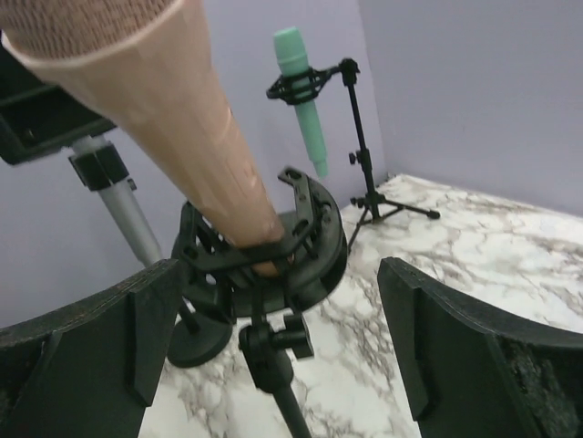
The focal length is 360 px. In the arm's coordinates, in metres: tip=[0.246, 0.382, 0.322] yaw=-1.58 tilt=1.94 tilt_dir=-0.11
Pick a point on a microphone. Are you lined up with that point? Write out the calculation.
Microphone: pixel (288, 41)
Going straight down, the gripper lands at: (279, 268)
Offset right in the image ≈ 0.021 m
Offset up in the image ≈ 0.428 m
Image right, in the arm's axes = (cos(yaw), sin(yaw)) = (cos(-1.58), sin(-1.58)) = (-0.009, -1.000)
Image up, in the arm's axes = (-sin(yaw), cos(yaw)) = (1.000, -0.009)
Move = offset right * image right + offset up * image up = 0.021 * (-0.009, -1.000) + 0.428 * (1.000, -0.009) = (0.428, -0.025) m
Target = tip + move = (0.246, 0.382) + (0.428, -0.025) = (0.674, 0.357) m
Distance to move = sqrt(0.428^2 + (-0.025)^2) = 0.429 m
Lined up (within 0.02 m)? 0.429 >= 0.02, so no
